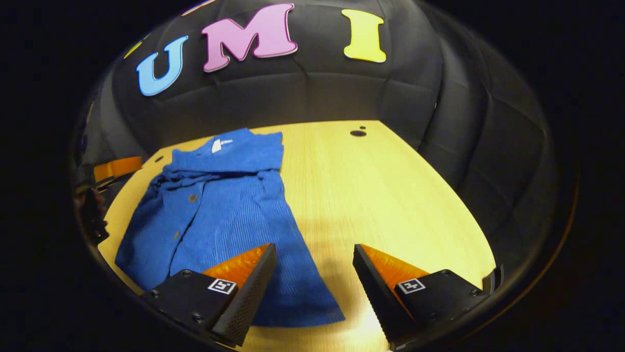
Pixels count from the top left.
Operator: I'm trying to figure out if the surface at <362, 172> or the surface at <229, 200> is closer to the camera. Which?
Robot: the surface at <229, 200>
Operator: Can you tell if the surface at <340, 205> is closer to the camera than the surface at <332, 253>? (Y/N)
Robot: N
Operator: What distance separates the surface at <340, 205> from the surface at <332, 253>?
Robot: 0.098 m
